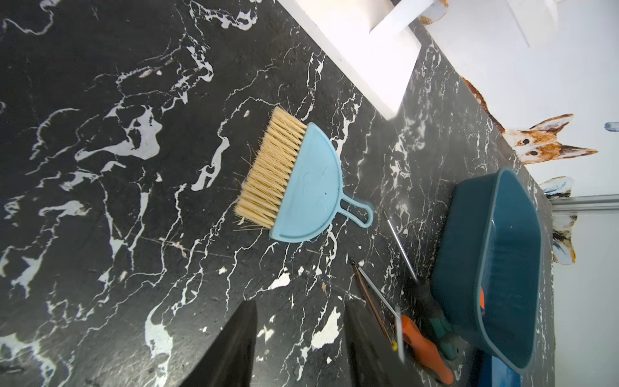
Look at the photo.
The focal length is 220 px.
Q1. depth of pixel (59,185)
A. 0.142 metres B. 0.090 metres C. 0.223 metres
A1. A

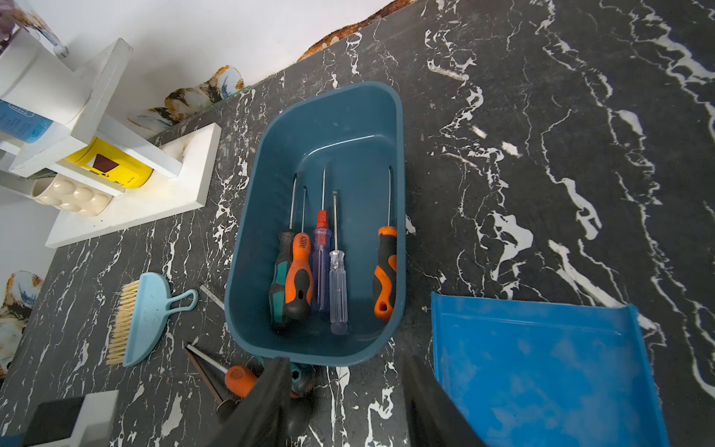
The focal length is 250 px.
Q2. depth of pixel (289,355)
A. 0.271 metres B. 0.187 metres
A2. B

